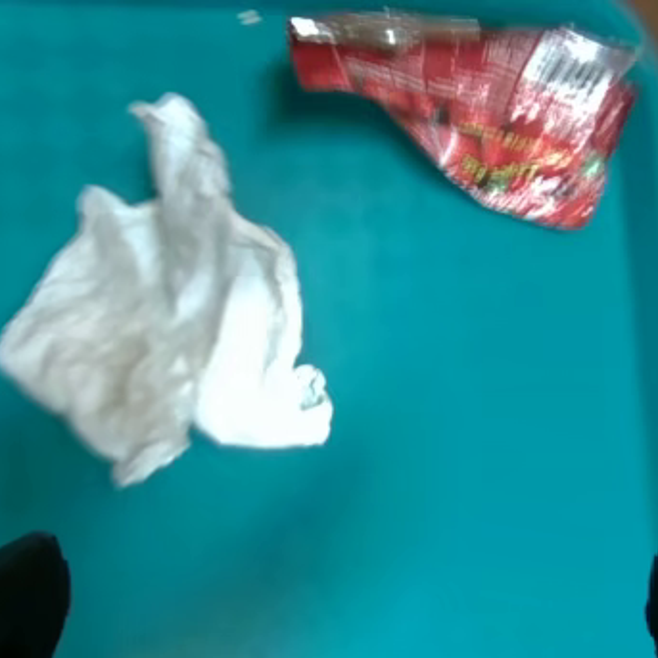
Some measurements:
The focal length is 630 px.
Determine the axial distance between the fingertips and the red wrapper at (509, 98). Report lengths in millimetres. About 169 millimetres
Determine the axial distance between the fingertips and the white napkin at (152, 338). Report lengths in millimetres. About 110 millimetres
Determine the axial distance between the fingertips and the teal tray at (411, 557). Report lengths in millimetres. About 108 millimetres
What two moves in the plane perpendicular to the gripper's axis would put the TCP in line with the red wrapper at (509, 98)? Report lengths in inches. 2.1 inches to the right, 2.1 inches up
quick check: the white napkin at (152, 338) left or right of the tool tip Left
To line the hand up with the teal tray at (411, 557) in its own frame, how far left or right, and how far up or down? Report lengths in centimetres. 2.0 centimetres to the right, 10.5 centimetres down
